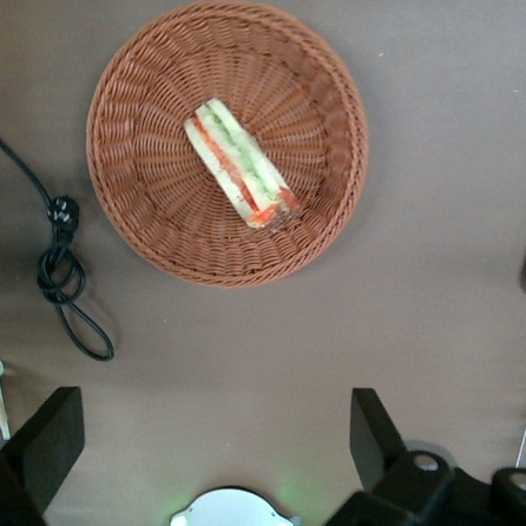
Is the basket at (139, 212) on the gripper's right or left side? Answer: It's left for the basket at (139, 212).
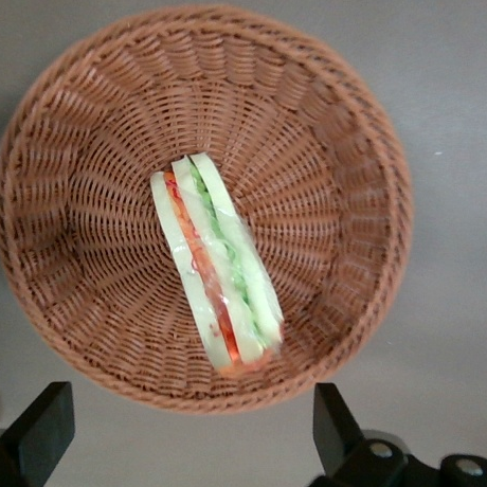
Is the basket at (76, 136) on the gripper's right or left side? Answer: It's left for the basket at (76, 136).
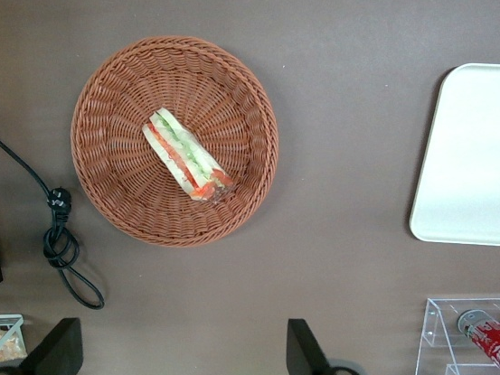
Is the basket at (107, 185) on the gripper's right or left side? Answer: It's left for the basket at (107, 185).
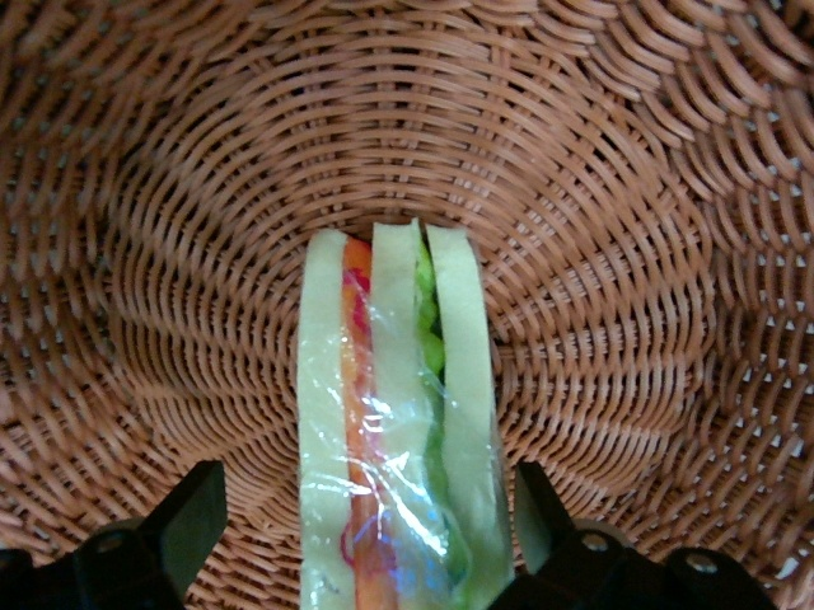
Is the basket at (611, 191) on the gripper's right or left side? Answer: It's right for the basket at (611, 191).
